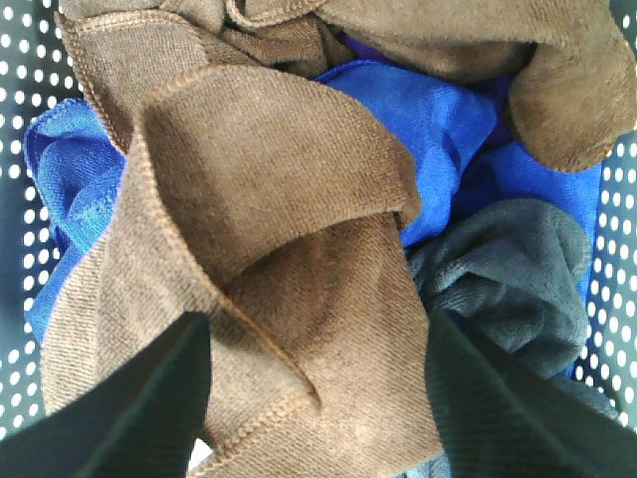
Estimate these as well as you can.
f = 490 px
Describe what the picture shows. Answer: Crumpled brown, blue and dark grey cloths lie in a dark basket with small holes, with two blurry dark gripper fingers at the bottom edge.
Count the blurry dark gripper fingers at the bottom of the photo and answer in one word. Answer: Two
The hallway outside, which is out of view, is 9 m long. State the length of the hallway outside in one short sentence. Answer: The hallway outside is 9 m long.
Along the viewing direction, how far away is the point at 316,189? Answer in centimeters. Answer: 14.8 centimeters.
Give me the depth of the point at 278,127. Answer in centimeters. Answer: 15.4 centimeters.
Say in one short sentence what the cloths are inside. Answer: The cloths are in a dark basket with small holes.
